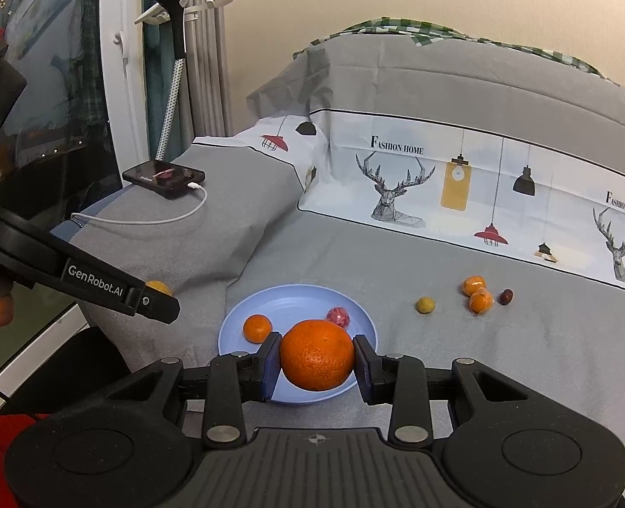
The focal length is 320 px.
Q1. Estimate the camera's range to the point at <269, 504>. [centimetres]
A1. ~3.8 centimetres

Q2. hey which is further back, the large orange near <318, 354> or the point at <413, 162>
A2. the point at <413, 162>

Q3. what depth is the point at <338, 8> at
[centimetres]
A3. ~78.1 centimetres

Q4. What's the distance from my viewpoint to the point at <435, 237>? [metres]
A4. ~0.633 metres

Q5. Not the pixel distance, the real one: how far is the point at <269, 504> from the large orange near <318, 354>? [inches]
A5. ~3.3 inches

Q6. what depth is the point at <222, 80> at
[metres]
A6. ~1.027 metres

